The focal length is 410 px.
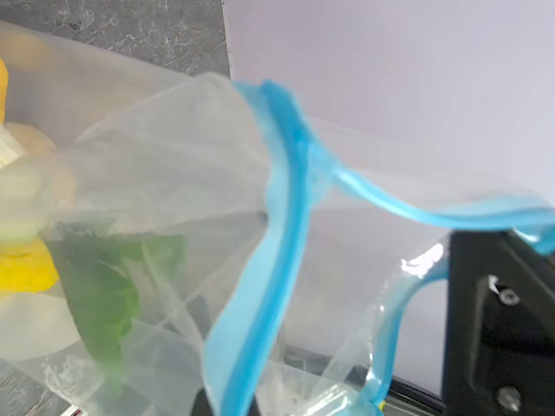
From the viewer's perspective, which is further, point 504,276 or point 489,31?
point 489,31

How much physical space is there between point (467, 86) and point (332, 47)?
6.92 inches

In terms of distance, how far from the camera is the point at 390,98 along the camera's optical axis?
0.589m

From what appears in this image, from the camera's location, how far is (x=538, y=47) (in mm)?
512

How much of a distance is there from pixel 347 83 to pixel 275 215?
568 mm

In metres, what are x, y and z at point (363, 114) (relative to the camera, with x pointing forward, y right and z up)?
(0.608, 0.119, 0.128)

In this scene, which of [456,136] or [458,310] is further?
[456,136]

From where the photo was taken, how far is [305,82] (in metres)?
0.615

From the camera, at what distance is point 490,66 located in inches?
21.11

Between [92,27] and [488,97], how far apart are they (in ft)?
1.564

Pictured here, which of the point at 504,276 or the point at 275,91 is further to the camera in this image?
the point at 504,276

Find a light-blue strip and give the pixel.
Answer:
[289,197]

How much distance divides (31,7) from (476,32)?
1.630 ft

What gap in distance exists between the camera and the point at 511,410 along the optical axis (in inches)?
6.08

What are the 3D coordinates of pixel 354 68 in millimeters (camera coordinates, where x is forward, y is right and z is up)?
(587, 104, 184)

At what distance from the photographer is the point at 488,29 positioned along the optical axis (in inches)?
20.51

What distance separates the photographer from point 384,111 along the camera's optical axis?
0.598 meters

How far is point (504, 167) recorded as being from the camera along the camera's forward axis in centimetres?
57.6
